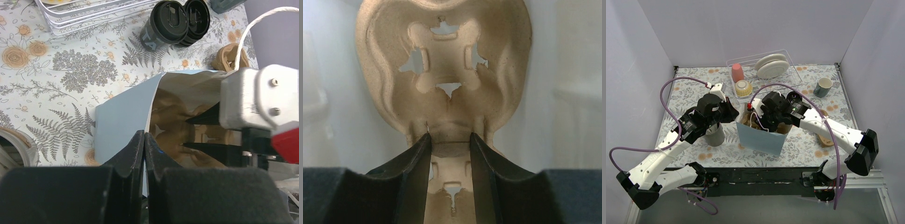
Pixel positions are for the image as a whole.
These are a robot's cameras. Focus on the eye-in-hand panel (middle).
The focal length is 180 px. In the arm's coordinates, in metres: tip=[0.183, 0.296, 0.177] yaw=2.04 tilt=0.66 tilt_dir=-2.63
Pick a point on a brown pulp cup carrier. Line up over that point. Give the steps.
Brown pulp cup carrier: at (443, 60)
Where the gripper would land: (451, 137)
Offset right in the picture ≈ -0.005 m
Offset up in the picture ≈ 0.060 m
Picture right, in the arm's axes = (cos(yaw), sin(yaw)) = (cos(2.04), sin(2.04)) = (-0.452, 0.892)
Picture up, in the arm's axes = (-sin(yaw), cos(yaw)) = (-0.892, -0.452)
Move = offset right × picture right + offset up × picture up = -0.005 × (-0.452, 0.892) + 0.060 × (-0.892, -0.452) = (-0.051, -0.032) m
Target = tip + move = (0.183, 0.296) + (-0.051, -0.032) = (0.132, 0.264) m
Length of the move = √((-0.051)² + (-0.032)²) = 0.060 m
Lined up already (within 0.02 m)? 0.060 ≥ 0.02, so no
